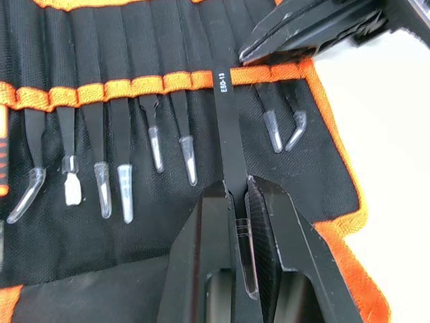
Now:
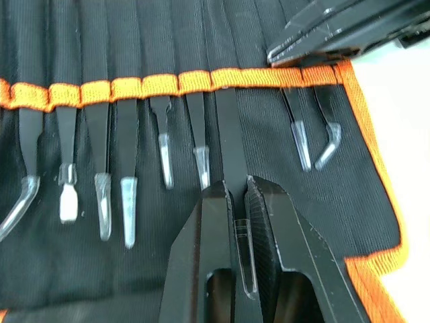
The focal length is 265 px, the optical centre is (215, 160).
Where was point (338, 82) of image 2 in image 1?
[301, 76]
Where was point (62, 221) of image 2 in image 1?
[68, 205]
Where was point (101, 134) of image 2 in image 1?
[97, 129]
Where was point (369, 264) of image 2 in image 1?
[334, 226]
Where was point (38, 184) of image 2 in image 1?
[44, 174]
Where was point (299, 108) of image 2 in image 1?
[270, 100]
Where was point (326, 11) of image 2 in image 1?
[285, 16]
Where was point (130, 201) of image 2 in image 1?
[127, 184]
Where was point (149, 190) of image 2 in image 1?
[142, 175]
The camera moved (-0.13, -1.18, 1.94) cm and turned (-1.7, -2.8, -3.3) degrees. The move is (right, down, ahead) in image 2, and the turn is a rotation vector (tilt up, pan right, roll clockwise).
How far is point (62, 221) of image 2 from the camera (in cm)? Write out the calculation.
Match in image 1: (68, 205)
Lens distortion: small
Without the rotation = (68, 205) rotated by (1.7, 2.8, 3.3) degrees = (83, 188)
Disparity in y = 188 − 221 = -33 px
Pixels from centre = 188 − 160 = 28 px
Depth = (focal length × move down − pixels from centre × move ahead) ÷ disparity = (265 × (-1.18) − 28 × 1.94) ÷ (-33) = (-312.7 − 54.32) ÷ (-33) = -367.02 ÷ (-33) = 11.1 cm
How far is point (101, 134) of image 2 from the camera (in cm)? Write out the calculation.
Match in image 1: (97, 129)
Lens distortion: small
Without the rotation = (97, 129) rotated by (1.7, 2.8, 3.3) degrees = (114, 115)
Disparity in y = 115 − 134 = -19 px
Pixels from centre = 115 − 160 = -45 px
Depth = (focal length × move down − pixels from centre × move ahead) ÷ disparity = (265 × (-1.18) − (-45) × 1.94) ÷ (-19) = (-312.7 − (-87.3)) ÷ (-19) = -225.4 ÷ (-19) = 11.9 cm
